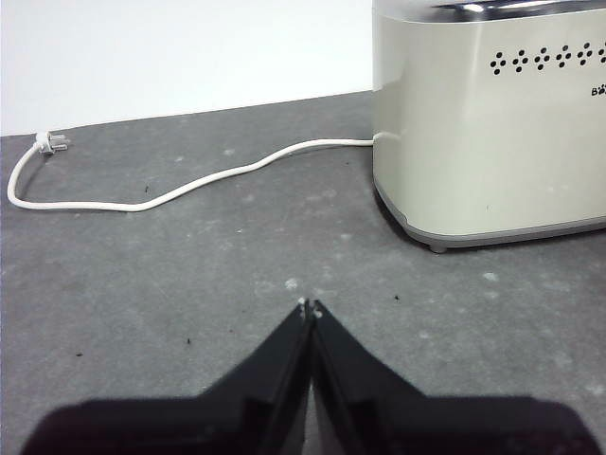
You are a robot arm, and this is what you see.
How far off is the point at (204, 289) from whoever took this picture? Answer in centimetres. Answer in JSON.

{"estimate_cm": 33.0}

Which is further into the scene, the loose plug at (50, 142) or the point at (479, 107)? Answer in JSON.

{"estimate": "loose plug at (50, 142)"}

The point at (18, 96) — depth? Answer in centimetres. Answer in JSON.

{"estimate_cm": 66.7}

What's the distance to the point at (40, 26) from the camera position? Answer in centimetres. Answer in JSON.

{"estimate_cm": 62.4}

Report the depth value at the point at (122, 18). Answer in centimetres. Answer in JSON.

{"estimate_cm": 64.1}

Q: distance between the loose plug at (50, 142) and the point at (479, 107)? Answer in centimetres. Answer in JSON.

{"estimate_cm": 58.2}

